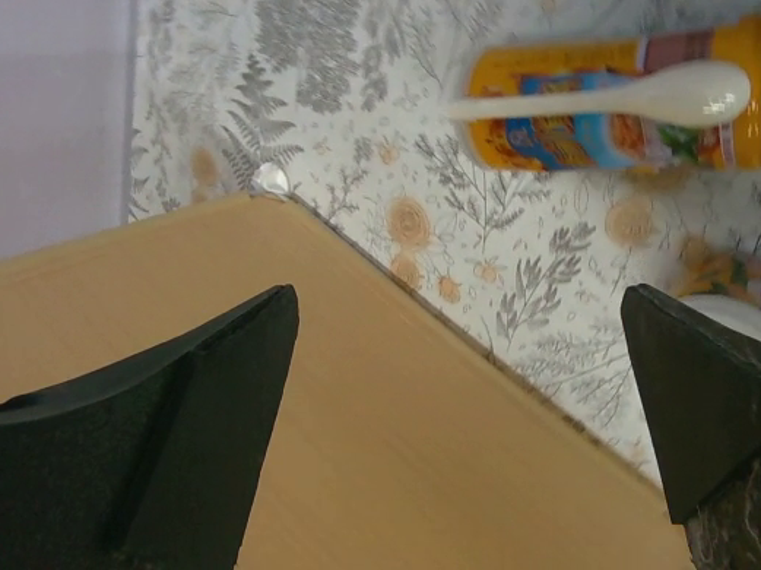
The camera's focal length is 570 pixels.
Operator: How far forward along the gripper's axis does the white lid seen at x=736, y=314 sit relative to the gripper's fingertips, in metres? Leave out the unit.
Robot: 0.040
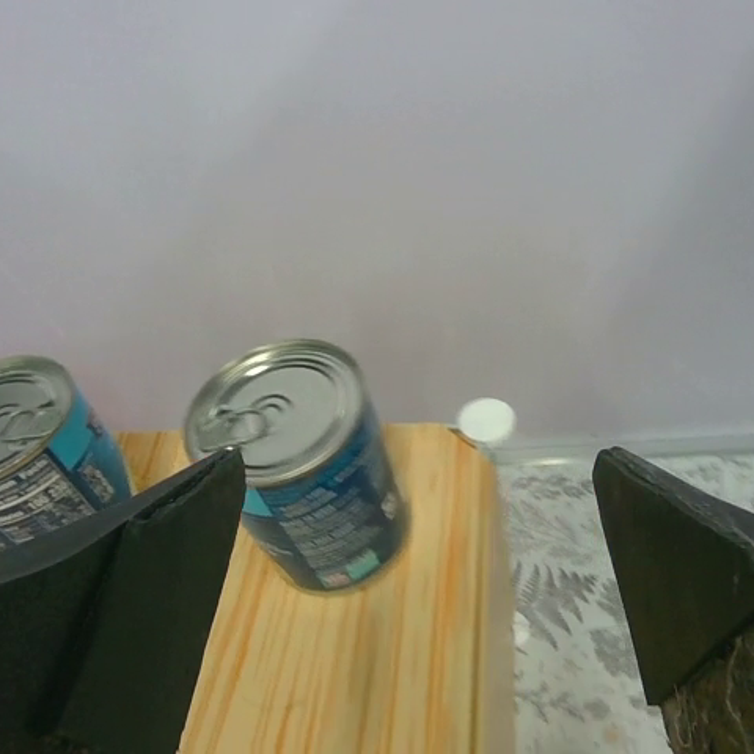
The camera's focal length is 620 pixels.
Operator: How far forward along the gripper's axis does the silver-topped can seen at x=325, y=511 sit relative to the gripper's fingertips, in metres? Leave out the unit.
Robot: 0.050
